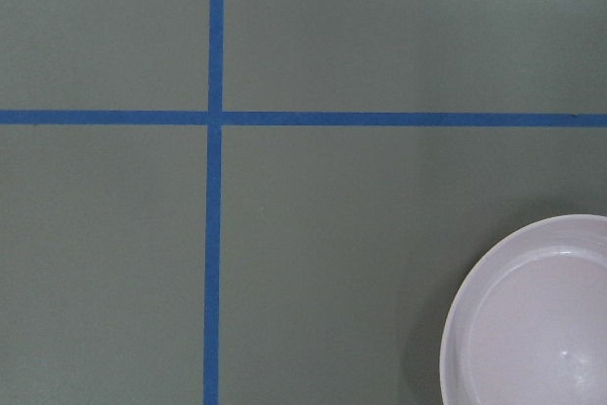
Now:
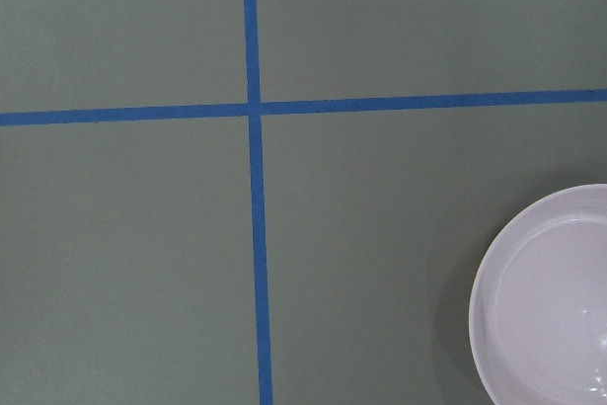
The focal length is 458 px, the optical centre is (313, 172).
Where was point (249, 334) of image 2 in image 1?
[195, 370]
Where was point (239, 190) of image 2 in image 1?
[192, 206]
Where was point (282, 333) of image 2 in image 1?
[233, 370]
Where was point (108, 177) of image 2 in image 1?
[44, 186]
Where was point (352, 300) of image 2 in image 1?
[313, 335]
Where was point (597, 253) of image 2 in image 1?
[579, 290]
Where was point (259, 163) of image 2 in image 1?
[216, 178]
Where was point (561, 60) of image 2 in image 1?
[544, 82]
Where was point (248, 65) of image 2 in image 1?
[209, 70]
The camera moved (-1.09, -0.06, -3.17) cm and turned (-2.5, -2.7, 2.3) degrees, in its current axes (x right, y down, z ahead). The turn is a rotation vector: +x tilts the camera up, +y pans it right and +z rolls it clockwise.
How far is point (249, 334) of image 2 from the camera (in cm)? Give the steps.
Same point in image 1: (195, 370)
Lens distortion: small
Corrected for the turn = (195, 370) rotated by (2.5, 2.7, -2.3) degrees = (227, 349)
Parallax in x = 227 - 249 = -22 px
Pixels from centre = 227 - 313 = -86 px
Depth = (focal length · move right - pixels from centre · move ahead) / parallax = (458 · (-1.09) - (-86) · (-3.17)) / (-22) = (-499.22 - 272.62) / (-22) = -771.84 / (-22) = 35.1 cm
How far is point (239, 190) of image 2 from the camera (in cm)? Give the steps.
Same point in image 1: (192, 206)
Lens distortion: small
Corrected for the turn = (192, 206) rotated by (2.5, 2.7, -2.3) degrees = (216, 190)
Parallax in x = 216 - 239 = -23 px
Pixels from centre = 216 - 313 = -97 px
Depth = (focal length · move right - pixels from centre · move ahead) / parallax = (458 · (-1.09) - (-97) · (-3.17)) / (-23) = (-499.22 - 307.49) / (-23) = -806.71 / (-23) = 35.1 cm
